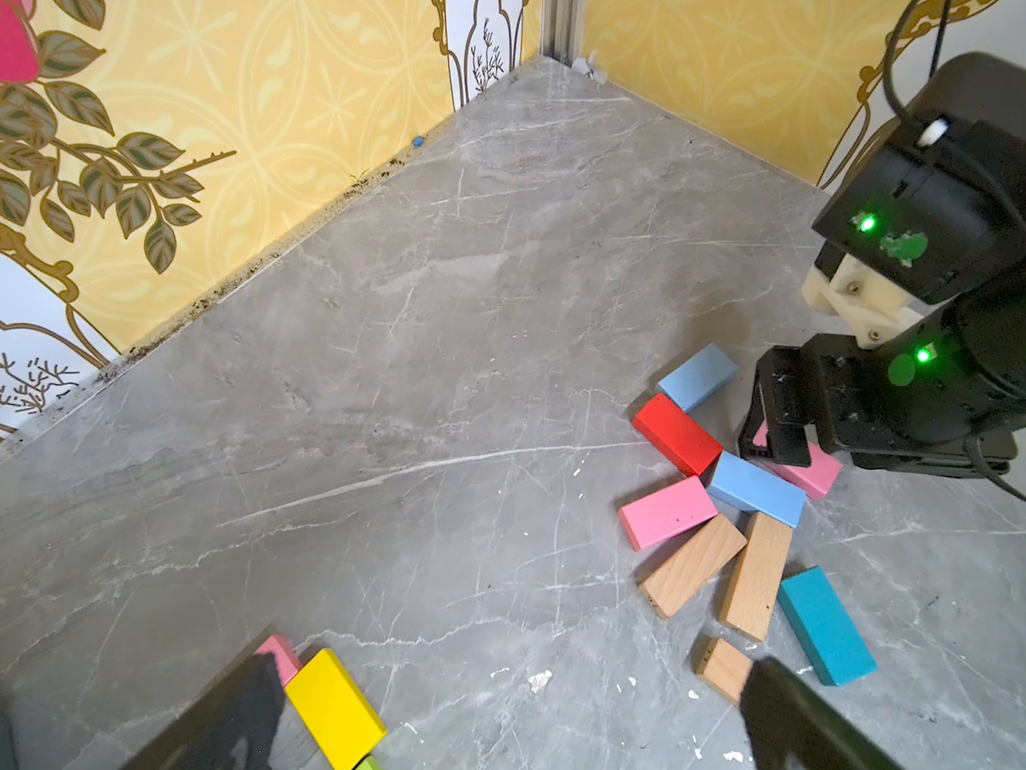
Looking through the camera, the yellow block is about 281 mm away.
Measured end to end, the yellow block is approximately 60 mm.
